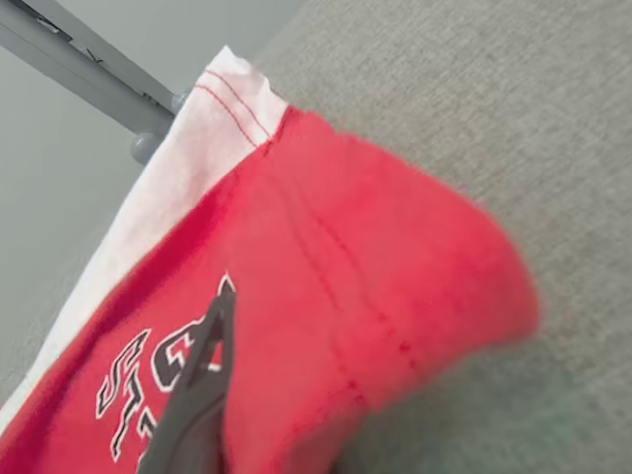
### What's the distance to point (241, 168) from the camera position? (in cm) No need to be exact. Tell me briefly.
I'd say 16 cm.

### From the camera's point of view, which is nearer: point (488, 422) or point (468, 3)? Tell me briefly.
Point (488, 422) is closest.

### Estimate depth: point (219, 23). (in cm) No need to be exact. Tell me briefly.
52 cm.

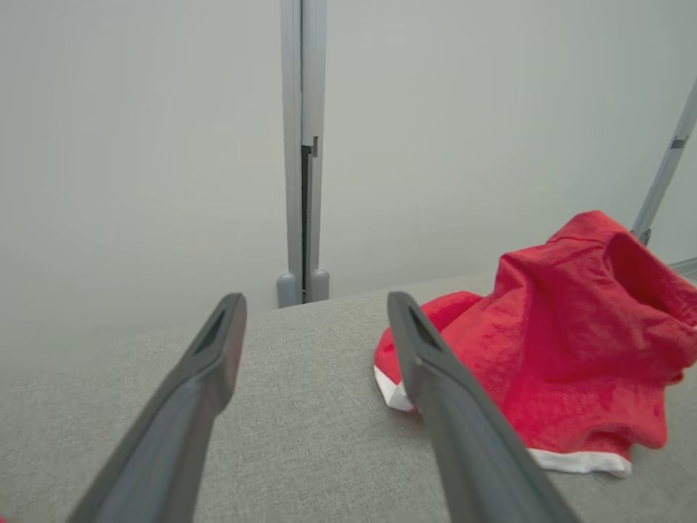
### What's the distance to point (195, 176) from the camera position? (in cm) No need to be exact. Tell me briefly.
I'd say 58 cm.

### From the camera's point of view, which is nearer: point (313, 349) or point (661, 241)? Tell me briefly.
Point (313, 349) is closest.

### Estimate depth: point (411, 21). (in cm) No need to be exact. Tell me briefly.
60 cm.

